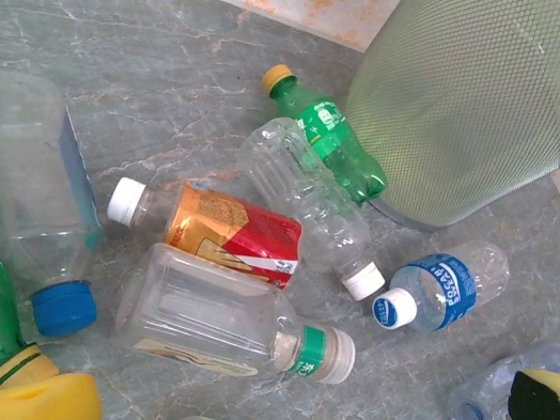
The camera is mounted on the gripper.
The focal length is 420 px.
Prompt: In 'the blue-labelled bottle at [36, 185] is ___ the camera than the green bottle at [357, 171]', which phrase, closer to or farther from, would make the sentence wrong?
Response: Farther from.

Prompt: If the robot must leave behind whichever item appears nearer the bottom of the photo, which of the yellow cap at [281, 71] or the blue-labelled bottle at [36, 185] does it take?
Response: The yellow cap.

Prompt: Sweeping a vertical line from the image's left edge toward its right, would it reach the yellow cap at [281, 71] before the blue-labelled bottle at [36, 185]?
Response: No.

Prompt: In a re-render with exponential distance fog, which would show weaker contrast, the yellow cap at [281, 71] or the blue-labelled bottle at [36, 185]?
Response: The yellow cap.

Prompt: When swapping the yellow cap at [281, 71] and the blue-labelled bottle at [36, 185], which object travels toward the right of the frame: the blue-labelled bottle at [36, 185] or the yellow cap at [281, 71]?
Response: The blue-labelled bottle.

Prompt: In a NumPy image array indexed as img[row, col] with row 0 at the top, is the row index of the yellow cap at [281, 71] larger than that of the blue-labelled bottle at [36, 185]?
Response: No.

